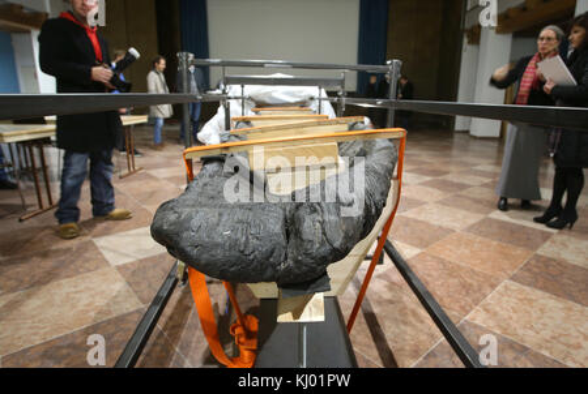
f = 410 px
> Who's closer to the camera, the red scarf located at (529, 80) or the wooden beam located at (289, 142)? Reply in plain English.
Between the wooden beam located at (289, 142) and the red scarf located at (529, 80), the nearer to the camera turns out to be the wooden beam.
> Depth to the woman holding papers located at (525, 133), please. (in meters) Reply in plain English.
Seen from the camera, the woman holding papers located at (525, 133) lies at a depth of 3.618 meters.
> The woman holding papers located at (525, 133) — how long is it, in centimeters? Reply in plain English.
A ruler laid along the woman holding papers located at (525, 133) would read about 163.1 centimeters.
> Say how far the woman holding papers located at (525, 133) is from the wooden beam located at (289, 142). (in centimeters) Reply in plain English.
The straight-line distance between the woman holding papers located at (525, 133) and the wooden beam located at (289, 142) is 311.1 centimeters.
